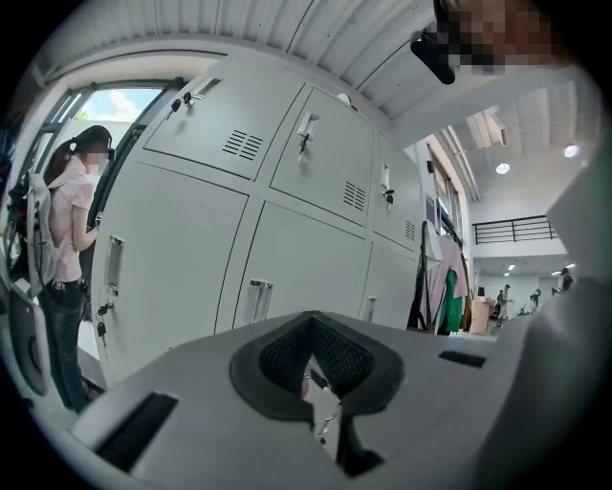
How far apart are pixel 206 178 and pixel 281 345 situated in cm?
28.5

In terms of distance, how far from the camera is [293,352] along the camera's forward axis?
7.9 cm

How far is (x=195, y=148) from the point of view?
207 millimetres

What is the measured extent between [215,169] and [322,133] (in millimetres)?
285

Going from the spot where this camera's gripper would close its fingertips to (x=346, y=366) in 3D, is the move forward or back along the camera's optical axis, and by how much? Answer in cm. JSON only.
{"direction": "back", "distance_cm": 4.3}

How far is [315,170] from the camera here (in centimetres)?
31.3

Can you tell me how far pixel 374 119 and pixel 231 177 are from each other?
1545 millimetres

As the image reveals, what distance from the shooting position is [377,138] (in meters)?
0.43

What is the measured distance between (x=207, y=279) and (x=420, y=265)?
1.25 metres

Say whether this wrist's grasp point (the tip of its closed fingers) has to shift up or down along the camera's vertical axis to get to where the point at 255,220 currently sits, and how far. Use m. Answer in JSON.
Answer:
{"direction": "up", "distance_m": 0.096}

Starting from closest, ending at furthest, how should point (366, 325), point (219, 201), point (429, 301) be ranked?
point (366, 325) → point (219, 201) → point (429, 301)

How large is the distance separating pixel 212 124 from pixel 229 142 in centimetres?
6.4

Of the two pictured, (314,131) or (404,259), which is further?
(404,259)

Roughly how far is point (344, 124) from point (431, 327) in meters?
1.23

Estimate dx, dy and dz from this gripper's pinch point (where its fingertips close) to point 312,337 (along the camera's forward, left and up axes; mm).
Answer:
(-12, 5, -18)

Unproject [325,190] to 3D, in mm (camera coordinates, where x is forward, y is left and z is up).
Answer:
(321, -41, 122)

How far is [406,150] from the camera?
4.599ft

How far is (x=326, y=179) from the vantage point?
0.33 metres

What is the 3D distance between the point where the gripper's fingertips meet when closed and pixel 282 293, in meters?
0.17

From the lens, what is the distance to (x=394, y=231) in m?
0.42

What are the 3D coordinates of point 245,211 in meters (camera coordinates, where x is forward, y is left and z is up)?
(0.246, 0.114, 0.059)

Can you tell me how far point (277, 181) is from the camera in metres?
0.28

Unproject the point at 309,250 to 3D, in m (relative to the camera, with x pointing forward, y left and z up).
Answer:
(0.295, -0.003, -0.014)

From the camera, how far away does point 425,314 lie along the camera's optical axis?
87.0 centimetres

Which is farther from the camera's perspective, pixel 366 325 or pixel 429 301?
pixel 429 301

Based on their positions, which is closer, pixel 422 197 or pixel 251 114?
pixel 251 114

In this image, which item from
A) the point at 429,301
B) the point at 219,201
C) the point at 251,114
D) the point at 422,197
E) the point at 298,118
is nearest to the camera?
the point at 219,201
